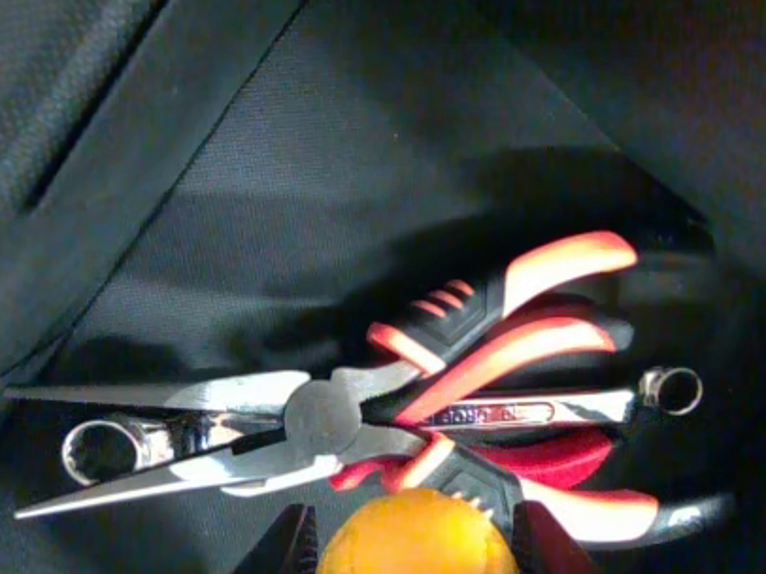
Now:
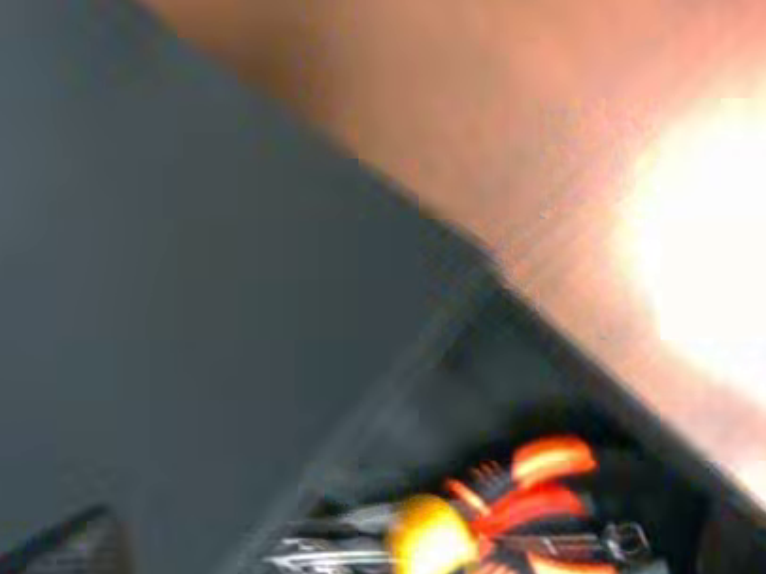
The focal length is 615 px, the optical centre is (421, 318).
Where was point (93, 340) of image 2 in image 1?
out of view
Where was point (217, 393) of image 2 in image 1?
out of view
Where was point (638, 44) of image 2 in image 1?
out of view
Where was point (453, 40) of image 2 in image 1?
out of view
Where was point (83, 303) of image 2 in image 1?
out of view
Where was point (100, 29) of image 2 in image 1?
out of view
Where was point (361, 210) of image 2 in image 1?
out of view
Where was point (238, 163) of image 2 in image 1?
out of view
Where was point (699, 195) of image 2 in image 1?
out of view
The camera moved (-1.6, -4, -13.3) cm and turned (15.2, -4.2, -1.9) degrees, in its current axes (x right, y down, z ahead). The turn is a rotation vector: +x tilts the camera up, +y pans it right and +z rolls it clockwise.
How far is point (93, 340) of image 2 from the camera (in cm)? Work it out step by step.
Same point in image 1: out of view, so can't triangulate
Depth by eye ≈ 23.3 cm
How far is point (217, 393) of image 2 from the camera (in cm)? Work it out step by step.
Same point in image 1: out of view, so can't triangulate
Depth by eye ≈ 21.4 cm
